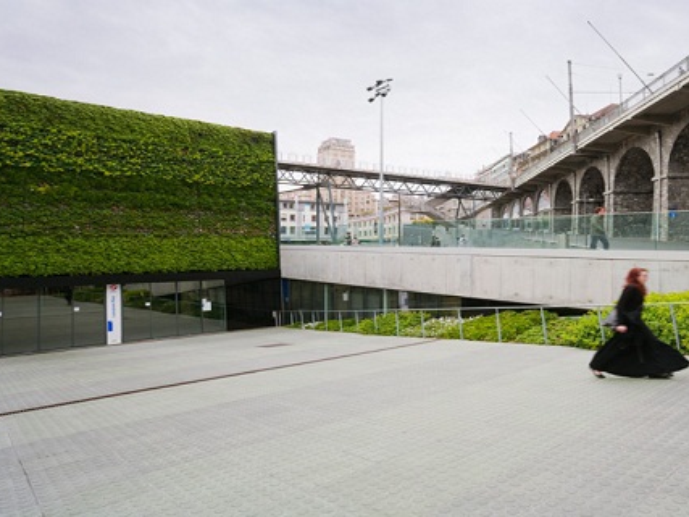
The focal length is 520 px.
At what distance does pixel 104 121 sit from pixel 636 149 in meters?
29.5

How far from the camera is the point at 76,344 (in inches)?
974

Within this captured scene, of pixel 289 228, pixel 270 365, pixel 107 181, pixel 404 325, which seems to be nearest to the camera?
pixel 270 365

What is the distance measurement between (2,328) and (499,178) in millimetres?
50470

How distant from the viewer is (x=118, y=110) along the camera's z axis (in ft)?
81.0

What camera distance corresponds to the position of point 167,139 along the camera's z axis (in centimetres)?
2571

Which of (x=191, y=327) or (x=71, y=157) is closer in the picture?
(x=71, y=157)

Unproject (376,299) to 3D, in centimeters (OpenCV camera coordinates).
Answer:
(175, 214, 2725)

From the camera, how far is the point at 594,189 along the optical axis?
139ft

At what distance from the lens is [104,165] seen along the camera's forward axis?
24.1m

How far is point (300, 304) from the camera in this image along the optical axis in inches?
1221

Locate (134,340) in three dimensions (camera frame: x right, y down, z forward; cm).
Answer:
(-978, 386, 2610)

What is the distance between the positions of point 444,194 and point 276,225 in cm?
3413

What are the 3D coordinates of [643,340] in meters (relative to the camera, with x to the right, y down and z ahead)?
(4.10, 1.12, 6.78)

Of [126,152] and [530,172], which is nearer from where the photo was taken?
[126,152]

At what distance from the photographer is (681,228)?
1298cm

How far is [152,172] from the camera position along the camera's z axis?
25.3 meters

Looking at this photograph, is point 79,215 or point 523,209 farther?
point 523,209

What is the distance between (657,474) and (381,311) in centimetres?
2206

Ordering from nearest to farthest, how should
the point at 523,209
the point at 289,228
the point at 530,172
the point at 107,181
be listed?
the point at 107,181 < the point at 289,228 < the point at 530,172 < the point at 523,209

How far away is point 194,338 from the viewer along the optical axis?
26.1 m

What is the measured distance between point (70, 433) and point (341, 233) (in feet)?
79.0

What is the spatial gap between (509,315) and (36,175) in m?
19.5
